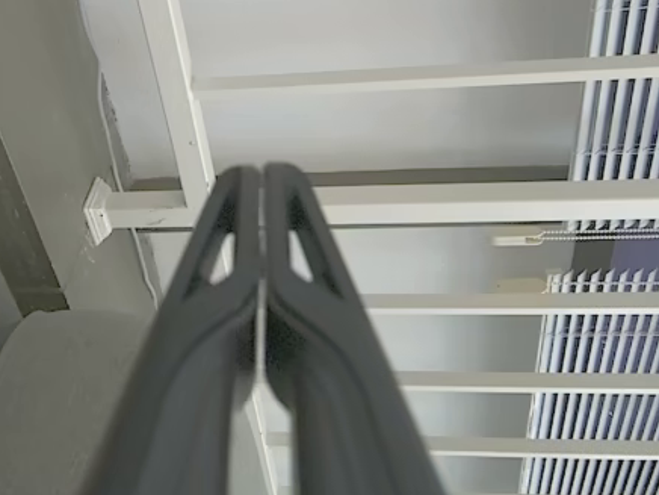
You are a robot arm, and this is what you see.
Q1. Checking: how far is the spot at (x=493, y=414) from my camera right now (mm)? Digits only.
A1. 1404

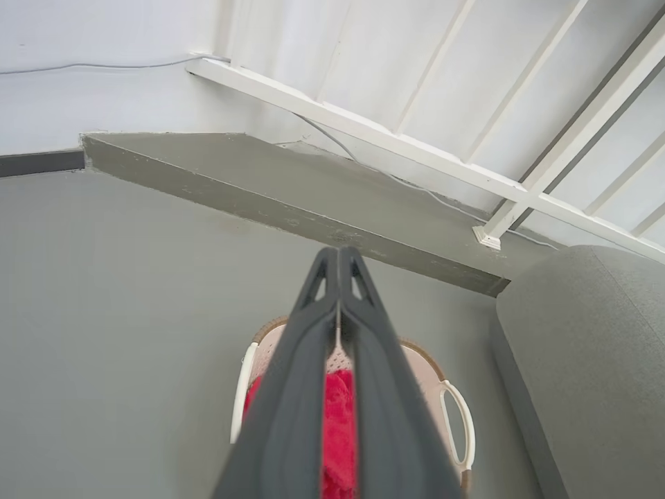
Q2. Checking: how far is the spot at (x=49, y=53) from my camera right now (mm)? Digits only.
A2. 497

